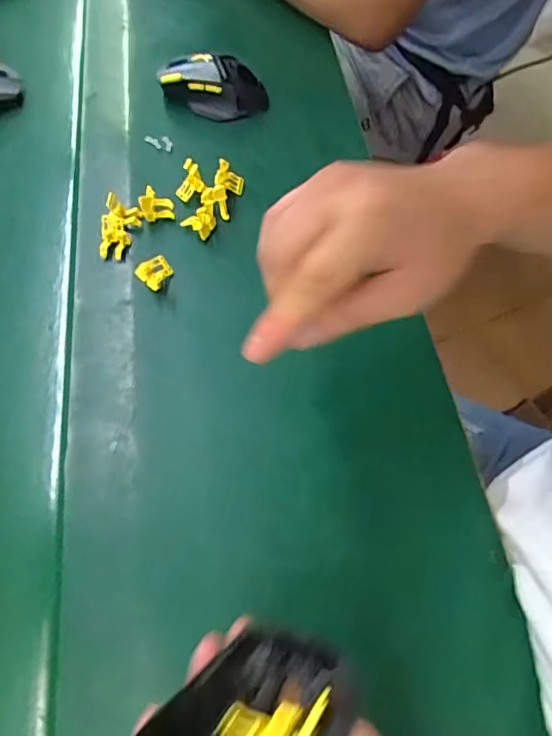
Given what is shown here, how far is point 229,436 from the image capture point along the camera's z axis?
15.20 inches

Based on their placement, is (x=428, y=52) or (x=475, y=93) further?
(x=475, y=93)

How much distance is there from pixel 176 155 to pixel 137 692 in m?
0.46

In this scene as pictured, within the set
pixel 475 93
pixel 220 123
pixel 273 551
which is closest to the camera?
pixel 273 551

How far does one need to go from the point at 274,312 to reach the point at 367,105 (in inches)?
25.44

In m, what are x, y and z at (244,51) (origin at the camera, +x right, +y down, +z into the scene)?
(-0.039, -0.393, 0.642)

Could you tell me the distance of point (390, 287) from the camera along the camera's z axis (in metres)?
0.27

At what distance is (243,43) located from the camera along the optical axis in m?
0.65

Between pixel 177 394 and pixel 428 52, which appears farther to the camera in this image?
pixel 428 52

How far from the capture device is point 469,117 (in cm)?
86.2

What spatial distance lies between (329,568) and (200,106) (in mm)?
469

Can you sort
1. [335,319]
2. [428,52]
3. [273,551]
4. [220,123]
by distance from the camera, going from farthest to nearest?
1. [428,52]
2. [220,123]
3. [273,551]
4. [335,319]

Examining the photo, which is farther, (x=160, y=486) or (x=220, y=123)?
(x=220, y=123)

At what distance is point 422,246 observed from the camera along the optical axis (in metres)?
0.26

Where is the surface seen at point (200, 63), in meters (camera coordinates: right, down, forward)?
(-0.079, -0.317, 0.537)

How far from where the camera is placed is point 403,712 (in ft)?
1.02

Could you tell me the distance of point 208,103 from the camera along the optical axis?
0.54 m

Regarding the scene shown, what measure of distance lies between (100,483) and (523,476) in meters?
0.32

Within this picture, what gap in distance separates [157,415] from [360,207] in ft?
0.73

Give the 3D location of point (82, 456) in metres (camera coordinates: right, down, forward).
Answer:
(-0.137, 0.062, 0.367)

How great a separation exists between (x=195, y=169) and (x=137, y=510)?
0.31 meters

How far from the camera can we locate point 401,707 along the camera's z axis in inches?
12.34

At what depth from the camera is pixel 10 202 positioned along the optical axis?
51.1 centimetres
